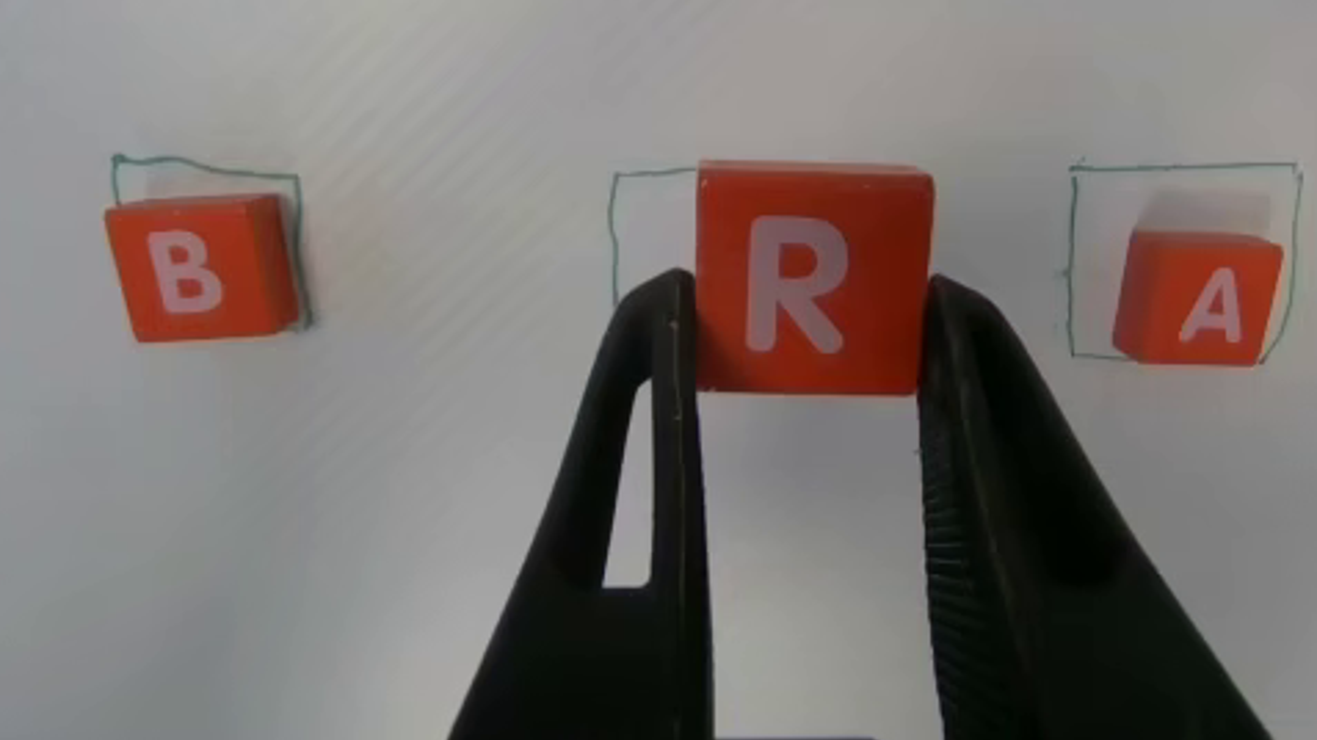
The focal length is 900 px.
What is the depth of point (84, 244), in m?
0.199
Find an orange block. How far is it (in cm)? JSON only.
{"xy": [1202, 274], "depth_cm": 20.3}
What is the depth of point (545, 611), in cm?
7.6
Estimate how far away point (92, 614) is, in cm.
22.6
